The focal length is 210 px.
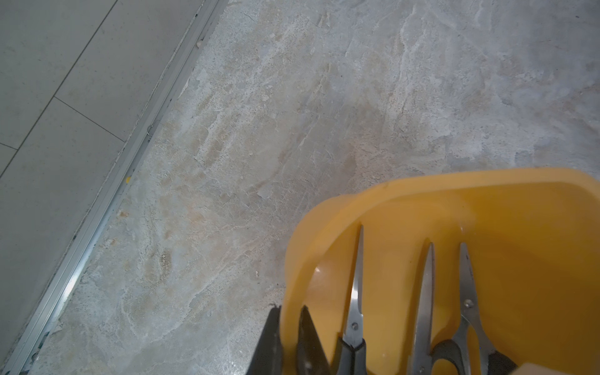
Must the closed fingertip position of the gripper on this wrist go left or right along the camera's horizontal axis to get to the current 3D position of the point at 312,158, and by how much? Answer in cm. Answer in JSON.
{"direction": "right", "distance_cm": 2.2}

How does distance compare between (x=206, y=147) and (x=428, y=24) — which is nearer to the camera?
(x=206, y=147)

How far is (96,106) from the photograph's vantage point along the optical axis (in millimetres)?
239

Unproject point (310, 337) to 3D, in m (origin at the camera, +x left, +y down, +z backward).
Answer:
(-0.006, 0.045, -0.071)

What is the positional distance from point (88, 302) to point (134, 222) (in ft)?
0.26

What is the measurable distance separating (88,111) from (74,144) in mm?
37

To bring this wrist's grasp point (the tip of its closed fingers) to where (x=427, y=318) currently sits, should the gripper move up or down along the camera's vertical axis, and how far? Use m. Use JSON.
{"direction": "down", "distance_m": 0.037}

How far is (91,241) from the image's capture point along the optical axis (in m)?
0.22

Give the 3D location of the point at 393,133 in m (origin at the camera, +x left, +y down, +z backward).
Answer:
(-0.111, -0.064, -0.230)

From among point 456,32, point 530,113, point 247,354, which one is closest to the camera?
point 247,354

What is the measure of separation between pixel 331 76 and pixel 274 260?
20.7 cm

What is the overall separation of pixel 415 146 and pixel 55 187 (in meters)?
0.39

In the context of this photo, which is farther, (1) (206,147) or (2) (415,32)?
(2) (415,32)

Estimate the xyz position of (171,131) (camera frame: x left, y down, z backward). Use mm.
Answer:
(139, -70, -242)

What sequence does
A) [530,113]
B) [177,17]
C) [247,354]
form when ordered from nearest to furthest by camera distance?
[247,354], [530,113], [177,17]

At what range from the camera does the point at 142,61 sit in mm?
269

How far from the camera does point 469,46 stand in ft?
0.82

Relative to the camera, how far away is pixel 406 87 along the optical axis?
9.52 inches

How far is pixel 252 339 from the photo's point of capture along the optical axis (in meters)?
0.19

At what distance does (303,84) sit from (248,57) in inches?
3.08

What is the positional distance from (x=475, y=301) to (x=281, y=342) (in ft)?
0.56

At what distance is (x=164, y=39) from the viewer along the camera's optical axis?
28.5 centimetres

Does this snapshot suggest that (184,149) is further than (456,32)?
No

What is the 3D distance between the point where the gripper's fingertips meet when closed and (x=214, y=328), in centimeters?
13.7

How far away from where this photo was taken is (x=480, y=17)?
26.0 cm

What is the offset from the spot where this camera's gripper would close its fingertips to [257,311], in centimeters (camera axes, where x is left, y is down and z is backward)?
(3.2, 4.9, -10.0)

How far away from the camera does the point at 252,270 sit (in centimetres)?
20.4
